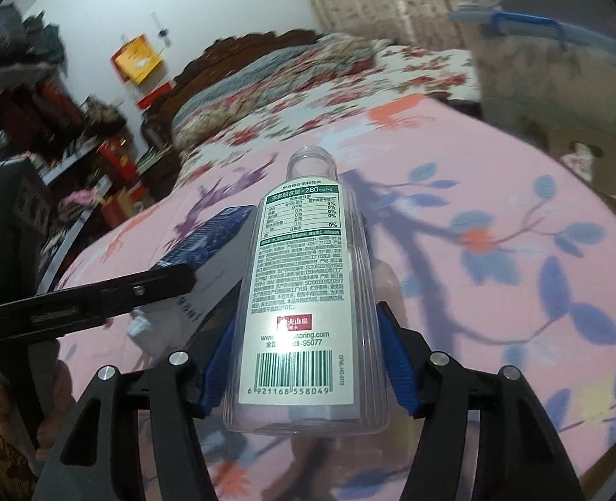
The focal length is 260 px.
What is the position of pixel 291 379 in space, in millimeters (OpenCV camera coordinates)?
(-5, 40, 75)

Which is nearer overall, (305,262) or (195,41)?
(305,262)

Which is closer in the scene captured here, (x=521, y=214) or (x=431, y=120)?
(x=521, y=214)

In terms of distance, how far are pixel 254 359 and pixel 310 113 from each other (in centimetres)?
91.4

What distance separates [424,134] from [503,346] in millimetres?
295

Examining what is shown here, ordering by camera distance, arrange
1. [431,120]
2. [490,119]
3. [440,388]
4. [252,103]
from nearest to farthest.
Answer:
[440,388] < [431,120] < [490,119] < [252,103]

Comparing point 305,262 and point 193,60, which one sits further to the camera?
point 193,60

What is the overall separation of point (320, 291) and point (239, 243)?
0.326 ft

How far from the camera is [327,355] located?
0.257 ft

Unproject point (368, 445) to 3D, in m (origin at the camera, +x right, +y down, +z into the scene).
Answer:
(0.031, 0.101, 0.104)

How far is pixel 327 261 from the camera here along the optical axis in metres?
0.104

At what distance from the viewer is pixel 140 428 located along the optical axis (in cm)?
14.4

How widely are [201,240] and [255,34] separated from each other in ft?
7.936

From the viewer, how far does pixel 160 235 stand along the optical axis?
0.377 m

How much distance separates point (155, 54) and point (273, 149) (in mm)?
2148

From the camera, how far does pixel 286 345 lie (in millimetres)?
83

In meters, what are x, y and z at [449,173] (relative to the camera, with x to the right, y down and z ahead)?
(0.143, -0.078, 0.229)

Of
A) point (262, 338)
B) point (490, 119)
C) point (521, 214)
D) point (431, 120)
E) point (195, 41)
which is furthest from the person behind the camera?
point (195, 41)

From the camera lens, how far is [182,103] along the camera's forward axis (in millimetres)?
1798

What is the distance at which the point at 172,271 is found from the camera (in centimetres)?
13.8

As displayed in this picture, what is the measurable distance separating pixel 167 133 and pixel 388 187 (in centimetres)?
230.9

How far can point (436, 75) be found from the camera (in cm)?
72.5

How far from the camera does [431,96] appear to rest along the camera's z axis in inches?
22.77
